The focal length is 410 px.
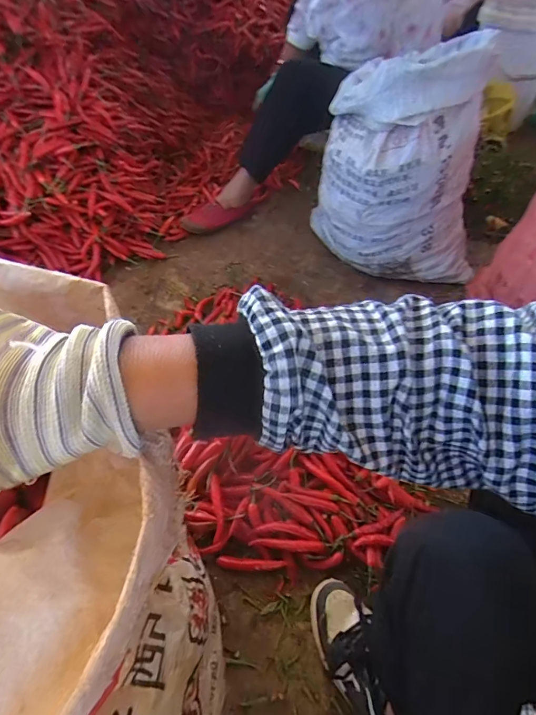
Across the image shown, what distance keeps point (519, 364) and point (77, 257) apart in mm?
1212

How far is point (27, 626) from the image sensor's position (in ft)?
0.51

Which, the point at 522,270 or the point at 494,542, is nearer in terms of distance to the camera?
the point at 494,542

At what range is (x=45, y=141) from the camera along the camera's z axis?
107.5 cm

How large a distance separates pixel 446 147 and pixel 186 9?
1325 mm

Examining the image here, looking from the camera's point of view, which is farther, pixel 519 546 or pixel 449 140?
pixel 449 140

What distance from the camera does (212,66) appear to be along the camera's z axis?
1.63 meters

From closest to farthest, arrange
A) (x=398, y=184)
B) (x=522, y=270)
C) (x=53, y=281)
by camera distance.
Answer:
1. (x=53, y=281)
2. (x=522, y=270)
3. (x=398, y=184)

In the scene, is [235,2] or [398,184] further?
[235,2]

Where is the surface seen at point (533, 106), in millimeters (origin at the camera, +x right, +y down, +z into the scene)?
(826, -780, 1277)

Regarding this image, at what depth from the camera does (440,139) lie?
0.78m

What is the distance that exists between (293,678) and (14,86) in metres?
1.42

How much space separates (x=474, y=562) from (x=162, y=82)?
5.849ft

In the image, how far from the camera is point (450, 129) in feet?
2.53

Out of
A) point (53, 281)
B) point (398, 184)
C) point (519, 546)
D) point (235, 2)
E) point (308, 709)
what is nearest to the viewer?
point (53, 281)

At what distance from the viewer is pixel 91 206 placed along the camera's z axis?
3.703 feet

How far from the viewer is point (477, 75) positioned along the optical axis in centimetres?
71.9

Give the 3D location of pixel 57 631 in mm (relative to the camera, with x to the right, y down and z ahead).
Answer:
(-83, 108, 162)

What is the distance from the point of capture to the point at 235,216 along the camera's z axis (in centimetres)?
131.6

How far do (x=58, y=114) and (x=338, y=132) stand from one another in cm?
70.6

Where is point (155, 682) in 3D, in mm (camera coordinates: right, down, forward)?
(-75, 216, 273)

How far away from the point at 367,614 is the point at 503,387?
51.4 centimetres

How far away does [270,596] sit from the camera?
25.67 inches
